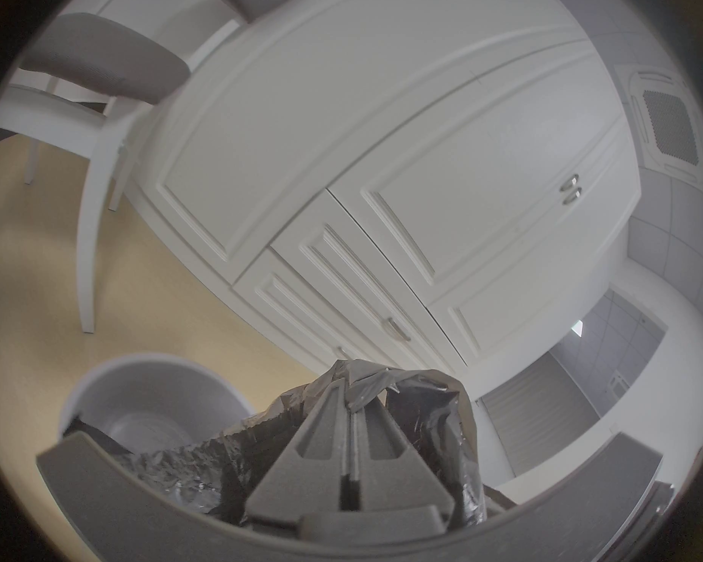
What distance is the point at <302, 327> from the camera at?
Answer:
Looks like 21.9 in.
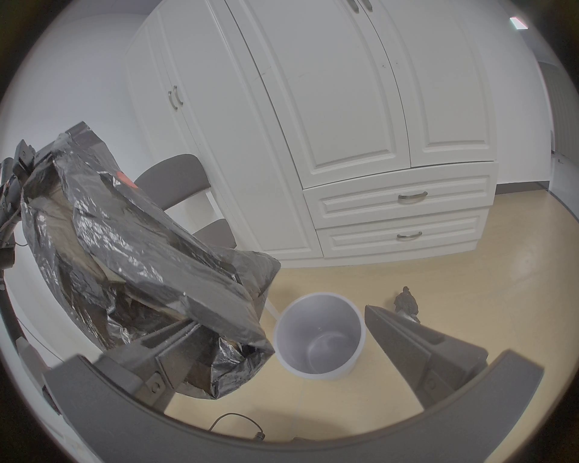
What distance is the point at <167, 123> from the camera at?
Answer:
Looks like 21.8 in.
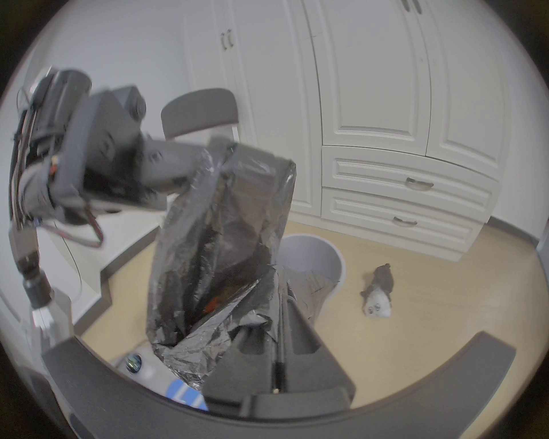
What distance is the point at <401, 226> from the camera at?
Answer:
Looks like 21.2 in.
